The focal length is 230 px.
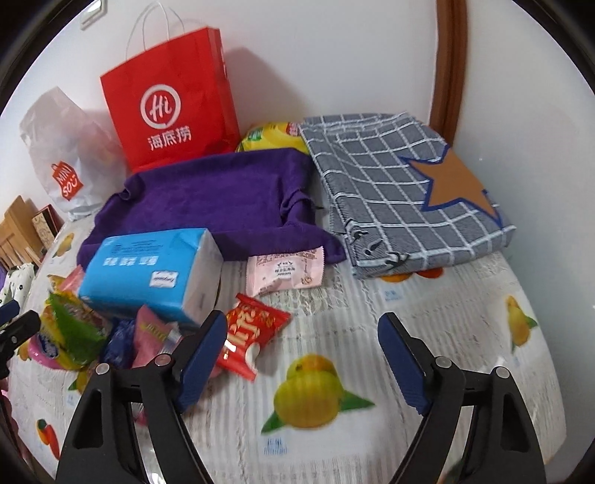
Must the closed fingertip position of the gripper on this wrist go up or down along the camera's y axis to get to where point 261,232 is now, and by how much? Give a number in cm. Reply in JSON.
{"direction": "up", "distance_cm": 5.7}

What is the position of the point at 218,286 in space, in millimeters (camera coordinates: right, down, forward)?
(-85, 35, 224)

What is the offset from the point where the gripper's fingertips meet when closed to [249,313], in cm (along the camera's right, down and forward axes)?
(-4.5, 1.4, 5.5)

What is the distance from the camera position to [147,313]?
145 millimetres

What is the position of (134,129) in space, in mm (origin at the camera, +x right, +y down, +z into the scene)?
(-308, -227, 292)

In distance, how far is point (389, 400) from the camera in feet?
0.469

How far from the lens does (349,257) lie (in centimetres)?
23.2

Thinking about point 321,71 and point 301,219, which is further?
point 321,71

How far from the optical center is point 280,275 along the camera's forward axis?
0.676ft

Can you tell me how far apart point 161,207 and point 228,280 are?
0.207 m

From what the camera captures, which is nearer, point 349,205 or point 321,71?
point 349,205

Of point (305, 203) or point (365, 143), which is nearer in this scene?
point (305, 203)

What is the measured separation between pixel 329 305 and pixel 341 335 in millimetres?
31

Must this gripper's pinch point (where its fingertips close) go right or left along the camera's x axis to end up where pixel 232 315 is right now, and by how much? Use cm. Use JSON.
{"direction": "left", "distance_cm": 5.8}

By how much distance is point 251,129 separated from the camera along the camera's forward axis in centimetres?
39.7

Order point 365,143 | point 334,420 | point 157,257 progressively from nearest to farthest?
1. point 334,420
2. point 157,257
3. point 365,143

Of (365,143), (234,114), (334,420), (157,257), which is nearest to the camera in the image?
(334,420)

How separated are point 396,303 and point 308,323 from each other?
0.086 metres

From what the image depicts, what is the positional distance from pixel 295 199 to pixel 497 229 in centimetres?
26.7

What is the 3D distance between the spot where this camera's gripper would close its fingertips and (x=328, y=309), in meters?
0.079

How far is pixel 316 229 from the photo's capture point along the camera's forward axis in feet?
0.758

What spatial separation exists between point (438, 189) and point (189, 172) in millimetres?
416

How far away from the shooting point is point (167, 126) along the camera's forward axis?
0.305 meters

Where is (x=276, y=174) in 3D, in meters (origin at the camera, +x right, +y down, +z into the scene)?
(-0.039, -0.122, 0.341)

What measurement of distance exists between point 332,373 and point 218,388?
94 millimetres

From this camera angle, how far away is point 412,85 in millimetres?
377

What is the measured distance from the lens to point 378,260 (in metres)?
0.195
